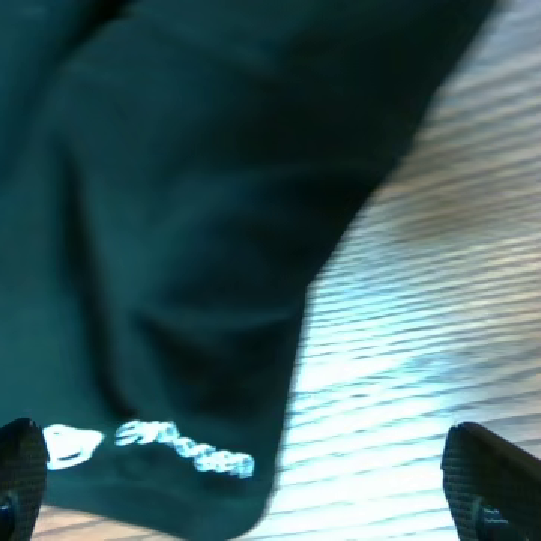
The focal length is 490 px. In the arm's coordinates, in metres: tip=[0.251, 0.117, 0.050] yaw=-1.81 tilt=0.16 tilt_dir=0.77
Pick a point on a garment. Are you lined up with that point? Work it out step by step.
Garment: at (83, 172)
Going straight down, the gripper lands at: (270, 320)
Gap right in the image ≈ -0.055 m
Gap up in the image ≈ 0.043 m
Image right, in the arm's axes = (cos(yaw), sin(yaw)) = (cos(-1.81), sin(-1.81)) = (-0.237, -0.972)
Image up, in the arm's axes = (-sin(yaw), cos(yaw)) = (0.972, -0.237)
Move = gap right · image right + gap up · image up = -0.055 · (-0.237, -0.972) + 0.043 · (0.972, -0.237) = (0.055, 0.043) m
New position = tip + move = (0.251, 0.117) + (0.055, 0.043) = (0.306, 0.160) m
Distance to move = √(0.055² + 0.043²) = 0.070 m
Lined up (within 0.02 m)? 0.070 ≥ 0.02, so no
